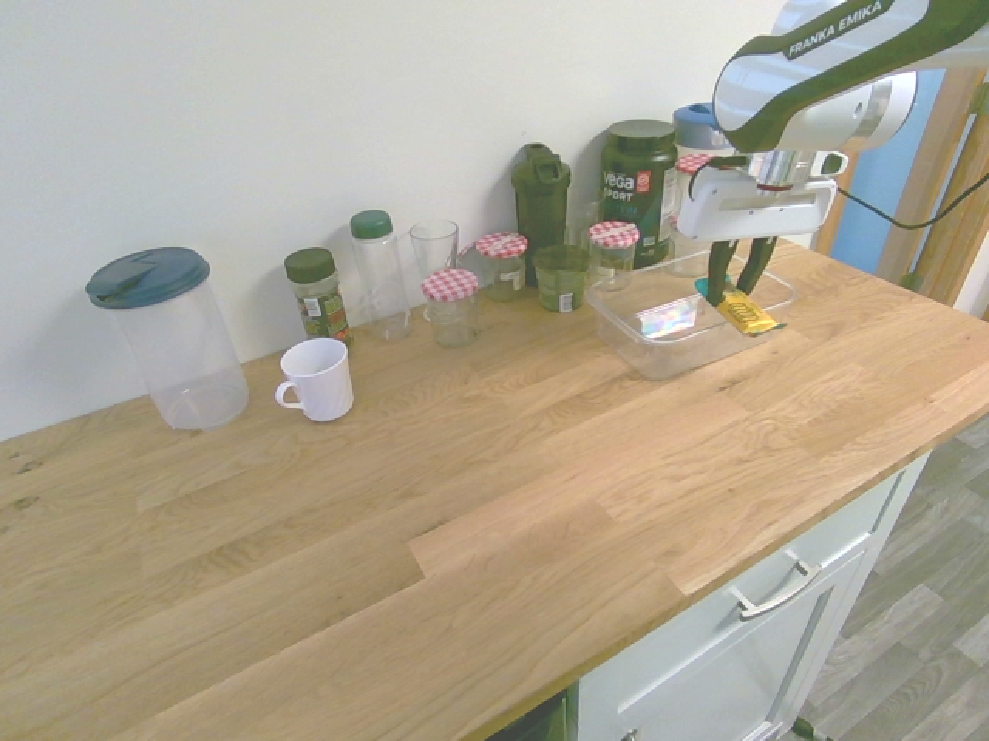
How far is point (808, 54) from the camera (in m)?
0.474
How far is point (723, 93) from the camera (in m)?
0.555
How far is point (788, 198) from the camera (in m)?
0.716
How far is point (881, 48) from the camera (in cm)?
41.9
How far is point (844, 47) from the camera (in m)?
0.445
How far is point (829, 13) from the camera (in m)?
0.458
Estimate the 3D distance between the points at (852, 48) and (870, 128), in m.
0.138
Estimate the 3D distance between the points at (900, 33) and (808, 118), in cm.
12.4
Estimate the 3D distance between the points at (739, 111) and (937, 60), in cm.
15.8
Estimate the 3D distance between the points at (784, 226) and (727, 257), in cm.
7.5
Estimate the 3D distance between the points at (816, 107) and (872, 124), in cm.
6.5
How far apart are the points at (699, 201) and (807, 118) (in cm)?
16.0
